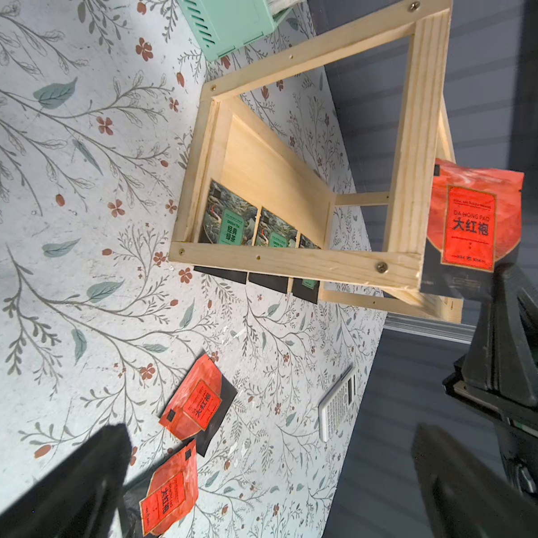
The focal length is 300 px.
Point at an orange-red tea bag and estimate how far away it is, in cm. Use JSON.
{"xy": [474, 219], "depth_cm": 20.0}
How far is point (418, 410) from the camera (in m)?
0.78
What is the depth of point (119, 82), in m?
0.25
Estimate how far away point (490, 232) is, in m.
0.20
